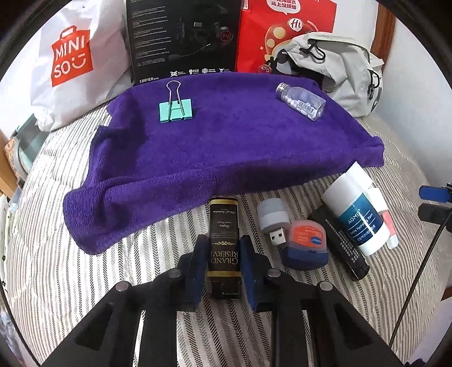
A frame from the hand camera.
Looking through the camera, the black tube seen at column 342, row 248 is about 116 mm away.
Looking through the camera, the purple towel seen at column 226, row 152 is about 173 mm away.
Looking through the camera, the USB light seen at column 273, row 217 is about 119 mm away.
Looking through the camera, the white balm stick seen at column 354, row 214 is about 115 mm away.
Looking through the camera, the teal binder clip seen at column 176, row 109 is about 195 mm away.
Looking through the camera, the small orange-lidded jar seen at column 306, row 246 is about 109 mm away.
